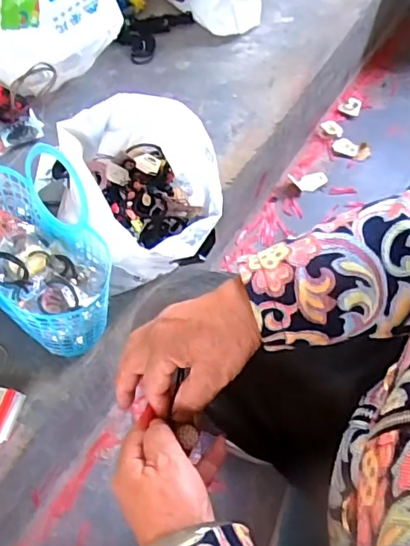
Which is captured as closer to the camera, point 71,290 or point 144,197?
point 71,290

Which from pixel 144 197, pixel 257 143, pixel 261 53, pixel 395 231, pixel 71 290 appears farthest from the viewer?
pixel 261 53

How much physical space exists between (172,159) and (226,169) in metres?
0.107

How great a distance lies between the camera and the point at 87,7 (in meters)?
0.988

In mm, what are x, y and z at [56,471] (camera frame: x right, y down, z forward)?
(-221, 294, 770)

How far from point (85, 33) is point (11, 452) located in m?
0.783

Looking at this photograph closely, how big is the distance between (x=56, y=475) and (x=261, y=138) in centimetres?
65.6

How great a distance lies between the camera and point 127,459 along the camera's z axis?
0.361m

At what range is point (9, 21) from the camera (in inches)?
39.86

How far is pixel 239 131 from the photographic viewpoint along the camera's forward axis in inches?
38.15

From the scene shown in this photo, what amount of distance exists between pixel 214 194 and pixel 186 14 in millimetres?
626

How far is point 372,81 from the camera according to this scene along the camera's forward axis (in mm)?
1326

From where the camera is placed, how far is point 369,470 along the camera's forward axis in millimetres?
287

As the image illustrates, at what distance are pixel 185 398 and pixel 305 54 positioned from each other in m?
0.923

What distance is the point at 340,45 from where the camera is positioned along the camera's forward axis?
110.4 cm

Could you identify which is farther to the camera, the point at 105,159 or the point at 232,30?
the point at 232,30

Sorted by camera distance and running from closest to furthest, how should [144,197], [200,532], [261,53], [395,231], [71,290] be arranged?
[200,532]
[395,231]
[71,290]
[144,197]
[261,53]

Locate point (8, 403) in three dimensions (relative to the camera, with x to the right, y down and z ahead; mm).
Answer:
(-257, 170, 672)

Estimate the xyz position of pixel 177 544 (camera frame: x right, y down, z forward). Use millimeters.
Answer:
(-17, 155, 306)

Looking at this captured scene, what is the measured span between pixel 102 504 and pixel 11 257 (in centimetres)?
40.0

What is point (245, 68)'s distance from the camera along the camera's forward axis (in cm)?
108.4

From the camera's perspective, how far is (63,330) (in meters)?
0.656

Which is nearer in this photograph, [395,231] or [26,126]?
[395,231]
